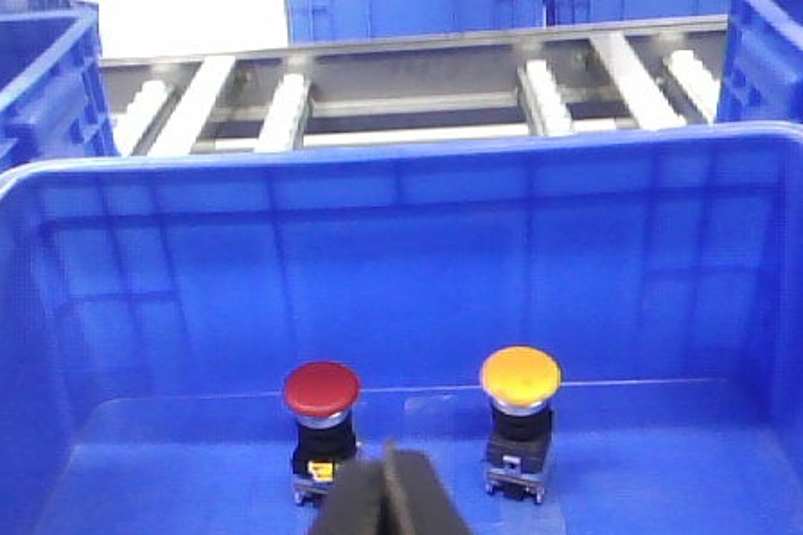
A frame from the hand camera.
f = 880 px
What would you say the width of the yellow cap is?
roughly 3.9 cm

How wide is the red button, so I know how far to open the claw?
roughly 3.7 cm

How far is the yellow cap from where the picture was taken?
roughly 43.7 cm

